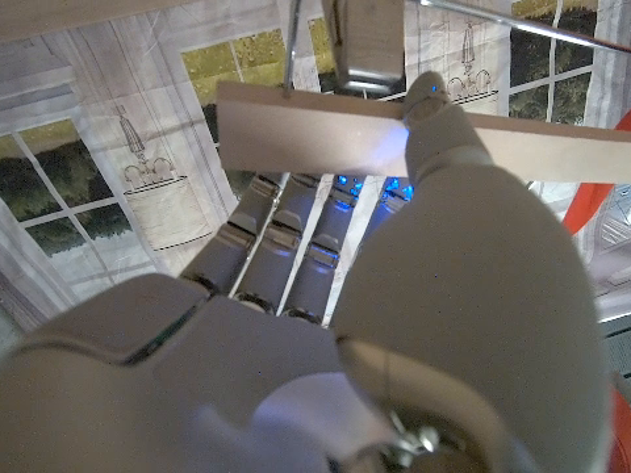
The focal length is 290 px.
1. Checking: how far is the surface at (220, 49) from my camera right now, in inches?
17.8 in
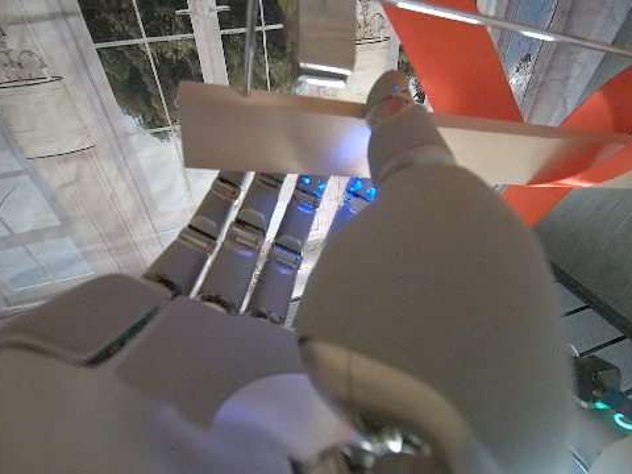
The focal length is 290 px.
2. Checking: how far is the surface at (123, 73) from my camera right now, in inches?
18.3 in
